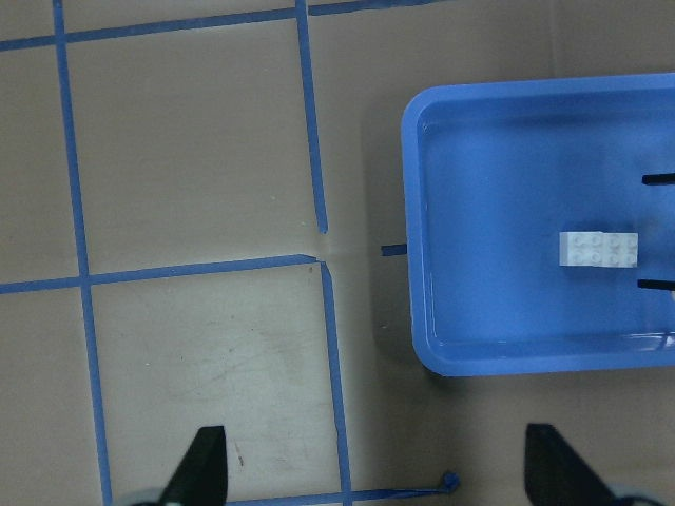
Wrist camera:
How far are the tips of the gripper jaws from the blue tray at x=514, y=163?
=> The blue tray is 379 millimeters away.
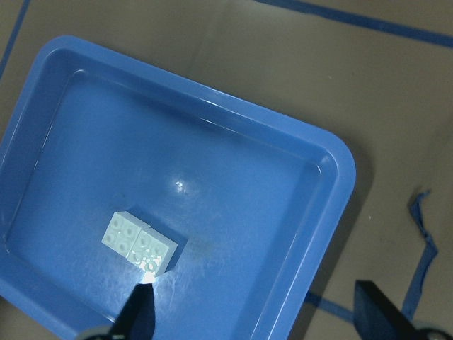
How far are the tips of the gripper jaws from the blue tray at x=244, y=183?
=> The blue tray is 147 millimeters away.
